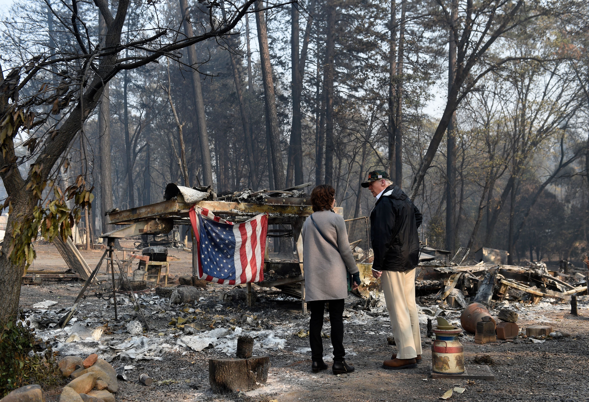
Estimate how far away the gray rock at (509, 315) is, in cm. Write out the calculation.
Edges: (499, 312), (517, 318)
Actual size ~ 29.9 cm
Apparent size = sqrt((517 - 499)**2 + (318 - 312)**2) = 19 px
Focal length ~ 440 px
Depth = focal length * actual size / apparent size = 440 * 29.9 / 19 = 692.4 cm
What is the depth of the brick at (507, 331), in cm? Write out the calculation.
Edges: (496, 330), (518, 330)
Actual size ~ 33.9 cm
Apparent size = 518 - 496 = 22 px
Depth = focal length * actual size / apparent size = 440 * 33.9 / 22 = 678.0 cm
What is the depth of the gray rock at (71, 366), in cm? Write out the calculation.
Edges: (62, 375), (82, 359)
Actual size ~ 27.6 cm
Apparent size = sqrt((82 - 62)**2 + (375 - 359)**2) = 26 px
Depth = focal length * actual size / apparent size = 440 * 27.6 / 26 = 467.1 cm
